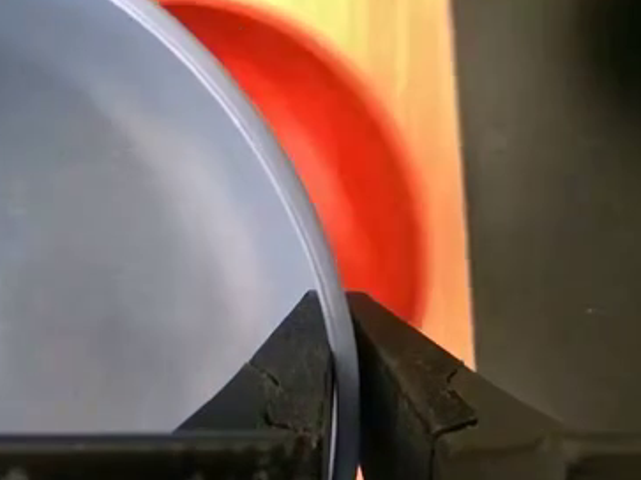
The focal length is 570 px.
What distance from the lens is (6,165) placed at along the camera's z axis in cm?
12.5

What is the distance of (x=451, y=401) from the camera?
0.218 ft

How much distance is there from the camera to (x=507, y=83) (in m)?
0.251

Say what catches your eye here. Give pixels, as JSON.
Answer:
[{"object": "red bowl", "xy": [338, 157]}]

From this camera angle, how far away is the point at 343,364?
0.085 m

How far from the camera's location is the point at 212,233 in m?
0.122

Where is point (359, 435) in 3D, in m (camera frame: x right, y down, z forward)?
(0.006, 0.029, 0.087)

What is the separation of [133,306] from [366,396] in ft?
0.231

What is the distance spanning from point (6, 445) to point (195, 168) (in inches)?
3.43

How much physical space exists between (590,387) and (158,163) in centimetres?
22.5

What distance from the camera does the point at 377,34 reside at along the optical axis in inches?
8.55

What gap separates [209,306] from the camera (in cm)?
12.7

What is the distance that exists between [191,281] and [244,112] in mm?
55

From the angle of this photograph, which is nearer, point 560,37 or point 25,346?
point 25,346

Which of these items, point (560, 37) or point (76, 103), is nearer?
point (76, 103)

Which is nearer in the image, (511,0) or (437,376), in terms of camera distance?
(437,376)

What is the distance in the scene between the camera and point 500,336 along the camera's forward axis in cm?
26.4

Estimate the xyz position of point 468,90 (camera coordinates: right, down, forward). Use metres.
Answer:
(0.065, -0.066, 0.254)
